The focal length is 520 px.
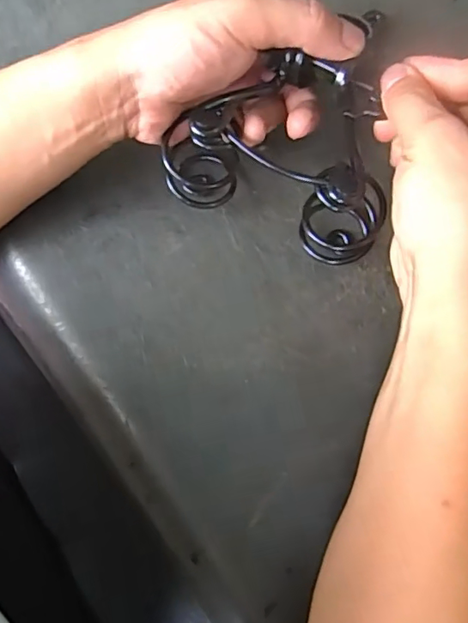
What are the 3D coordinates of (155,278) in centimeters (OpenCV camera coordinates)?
(-4.8, -1.9, 31.9)

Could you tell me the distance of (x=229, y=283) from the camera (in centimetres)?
32.1

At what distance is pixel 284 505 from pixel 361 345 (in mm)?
102

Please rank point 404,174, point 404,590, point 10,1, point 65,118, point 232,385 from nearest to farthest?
point 404,590 < point 404,174 < point 65,118 < point 232,385 < point 10,1

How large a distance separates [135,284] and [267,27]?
6.10 inches

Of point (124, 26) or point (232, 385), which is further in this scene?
point (232, 385)

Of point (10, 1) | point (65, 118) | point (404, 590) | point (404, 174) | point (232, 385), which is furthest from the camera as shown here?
point (10, 1)

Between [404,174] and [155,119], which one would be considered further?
[155,119]

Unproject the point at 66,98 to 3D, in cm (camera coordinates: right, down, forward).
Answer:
(-8.4, -10.6, 26.4)

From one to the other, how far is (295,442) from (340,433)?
26mm

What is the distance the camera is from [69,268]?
0.325 m

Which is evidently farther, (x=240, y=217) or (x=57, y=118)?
(x=240, y=217)

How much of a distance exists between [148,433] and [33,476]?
128 mm

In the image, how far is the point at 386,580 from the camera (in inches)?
8.33

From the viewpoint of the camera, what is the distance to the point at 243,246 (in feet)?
1.076

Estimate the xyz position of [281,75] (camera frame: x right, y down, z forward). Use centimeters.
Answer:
(2.6, -12.8, 29.0)

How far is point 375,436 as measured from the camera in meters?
0.244

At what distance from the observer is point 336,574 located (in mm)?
230

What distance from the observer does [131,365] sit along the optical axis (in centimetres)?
30.7

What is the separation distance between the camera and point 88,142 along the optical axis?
28.8cm

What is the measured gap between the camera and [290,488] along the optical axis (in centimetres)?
28.8

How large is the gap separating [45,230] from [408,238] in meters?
0.222

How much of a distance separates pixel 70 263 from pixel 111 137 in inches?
3.24
